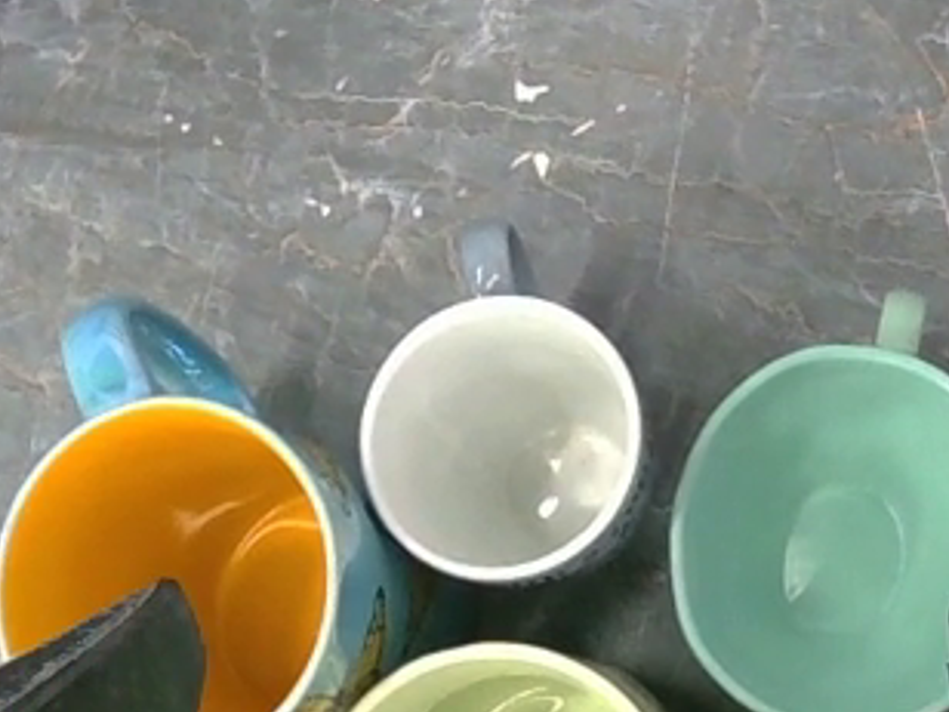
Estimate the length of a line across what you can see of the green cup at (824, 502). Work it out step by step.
True size ~ 9.4 cm
Endpoints: (751, 374), (944, 711)
Apparent size = sqrt((944 - 751)**2 + (711 - 374)**2) = 388 px
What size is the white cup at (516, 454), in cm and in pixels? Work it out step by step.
True size ~ 7.2 cm
Endpoints: (409, 334), (604, 553)
Apparent size = sqrt((604 - 409)**2 + (553 - 334)**2) = 293 px
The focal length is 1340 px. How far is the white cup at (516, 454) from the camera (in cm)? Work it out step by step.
Depth = focal length * true size / apparent size = 1340 * 7.2 / 293 = 32.9 cm
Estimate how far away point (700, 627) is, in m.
0.329
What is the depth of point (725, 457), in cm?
34.1
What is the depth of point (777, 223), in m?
0.404
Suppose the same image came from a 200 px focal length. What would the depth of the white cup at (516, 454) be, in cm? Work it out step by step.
Depth = focal length * true size / apparent size = 200 * 7.2 / 293 = 4.9 cm
